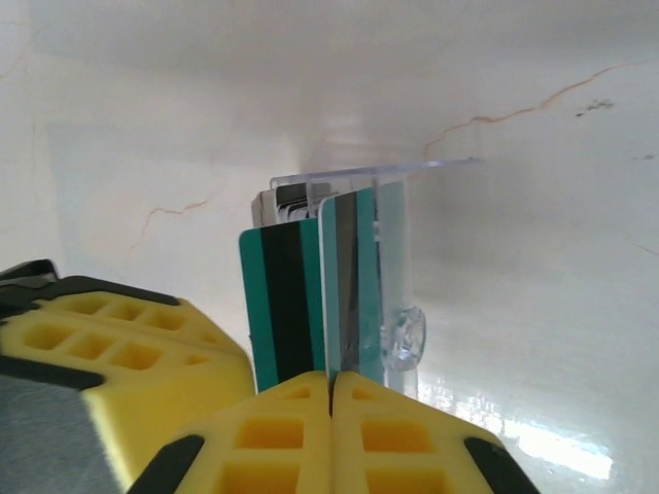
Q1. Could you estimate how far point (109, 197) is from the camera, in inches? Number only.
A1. 14.0

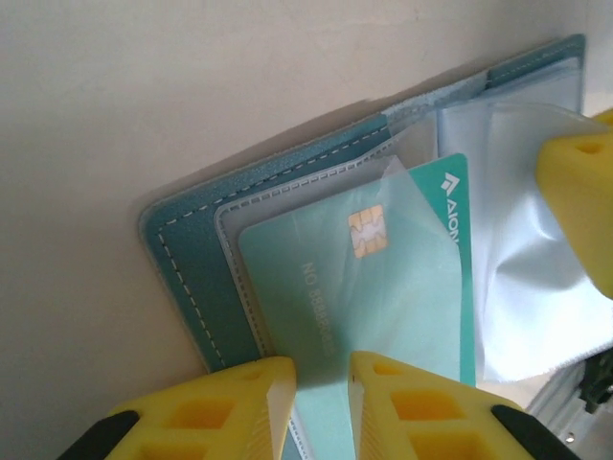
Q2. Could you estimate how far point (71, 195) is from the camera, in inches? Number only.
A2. 2.3

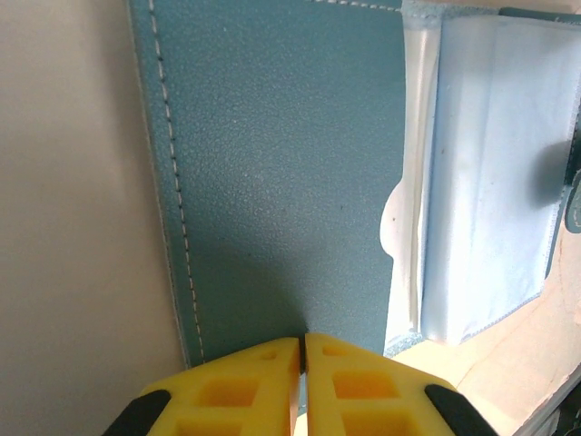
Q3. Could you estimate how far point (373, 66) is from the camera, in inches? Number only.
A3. 3.1

